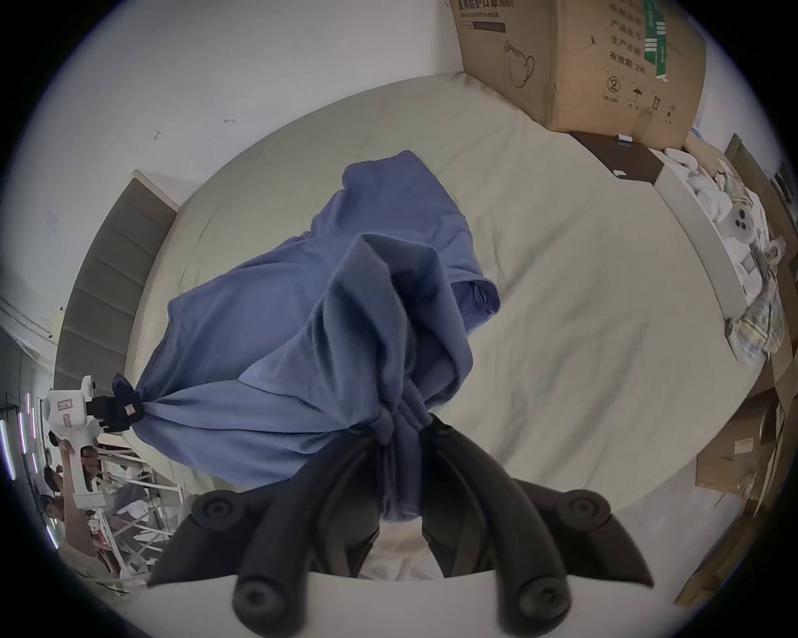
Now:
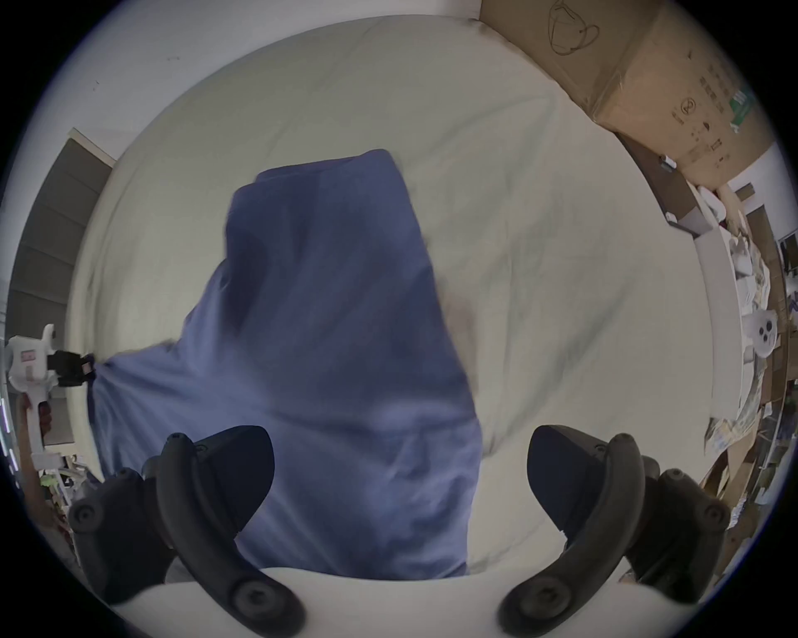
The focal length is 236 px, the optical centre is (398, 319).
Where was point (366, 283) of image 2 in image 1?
[419, 228]
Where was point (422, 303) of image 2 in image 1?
[448, 231]
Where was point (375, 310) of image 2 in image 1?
[425, 238]
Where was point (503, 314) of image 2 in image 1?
[491, 231]
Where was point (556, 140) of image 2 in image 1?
[516, 149]
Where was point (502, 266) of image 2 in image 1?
[487, 212]
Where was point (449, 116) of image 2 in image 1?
[450, 152]
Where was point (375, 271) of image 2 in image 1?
[423, 223]
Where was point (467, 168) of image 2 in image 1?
[463, 175]
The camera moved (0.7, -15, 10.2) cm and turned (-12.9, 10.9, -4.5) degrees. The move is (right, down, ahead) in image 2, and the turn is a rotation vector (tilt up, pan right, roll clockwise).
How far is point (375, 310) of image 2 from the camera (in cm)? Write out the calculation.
In image 1: (425, 238)
Lens distortion: small
With the camera's turn undone = (425, 238) rotated by (12.9, -10.9, 4.5) degrees = (389, 174)
Parallax in y = 174 - 310 = -136 px
Pixels from centre = 174 - 319 = -145 px
Depth = (focal length * move down - pixels from centre * move ahead) / parallax = (236 * (-15) - (-145) * 10.2) / (-136) = (-3540 - (-1479)) / (-136) = -2061 / (-136) = 15.2 cm
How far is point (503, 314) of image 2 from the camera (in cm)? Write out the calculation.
In image 1: (491, 231)
Lens distortion: too large to triangulate
Depth: about 13.9 cm
